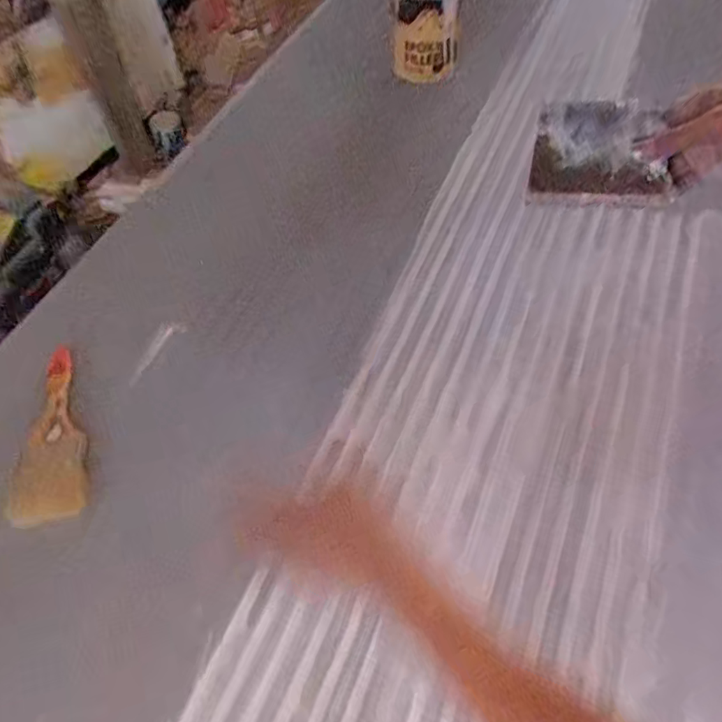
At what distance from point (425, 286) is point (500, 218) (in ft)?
0.488

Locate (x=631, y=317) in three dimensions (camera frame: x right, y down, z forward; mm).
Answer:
(300, -48, 577)

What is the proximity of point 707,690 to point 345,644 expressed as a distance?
282 millimetres

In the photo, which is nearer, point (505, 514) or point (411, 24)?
point (505, 514)

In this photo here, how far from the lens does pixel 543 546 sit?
0.465 m

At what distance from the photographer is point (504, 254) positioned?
639 millimetres

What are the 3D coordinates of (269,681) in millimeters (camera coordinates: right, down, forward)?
(-74, 258, 420)

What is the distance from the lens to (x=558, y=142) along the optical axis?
1.510 feet

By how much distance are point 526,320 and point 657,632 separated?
0.317 metres

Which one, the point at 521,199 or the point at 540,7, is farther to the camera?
the point at 540,7

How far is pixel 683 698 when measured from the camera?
40.0cm

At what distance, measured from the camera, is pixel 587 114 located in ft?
1.495

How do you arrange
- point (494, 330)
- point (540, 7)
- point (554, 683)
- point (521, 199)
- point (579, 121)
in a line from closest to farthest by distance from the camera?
point (554, 683), point (579, 121), point (494, 330), point (521, 199), point (540, 7)

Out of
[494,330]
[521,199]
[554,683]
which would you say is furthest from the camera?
[521,199]

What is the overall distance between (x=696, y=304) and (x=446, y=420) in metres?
0.322

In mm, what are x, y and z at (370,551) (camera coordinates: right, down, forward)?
(8, 170, 465)

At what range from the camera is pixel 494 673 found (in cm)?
40.8

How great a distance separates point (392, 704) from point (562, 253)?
19.91 inches

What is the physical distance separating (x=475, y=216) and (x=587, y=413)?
11.56 inches

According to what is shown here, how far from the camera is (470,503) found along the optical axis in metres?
0.485

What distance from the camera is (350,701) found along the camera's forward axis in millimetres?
408

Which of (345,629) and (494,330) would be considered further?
(494,330)

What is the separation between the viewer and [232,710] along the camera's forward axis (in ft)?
1.349
